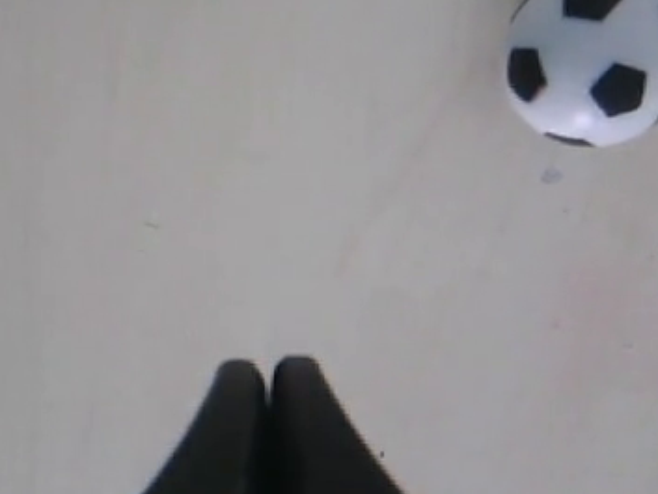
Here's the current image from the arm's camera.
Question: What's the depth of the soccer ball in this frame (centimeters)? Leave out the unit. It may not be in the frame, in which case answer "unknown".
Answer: 17

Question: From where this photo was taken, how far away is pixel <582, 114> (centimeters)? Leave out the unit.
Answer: 18

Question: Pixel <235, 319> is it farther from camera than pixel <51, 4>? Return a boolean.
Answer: True

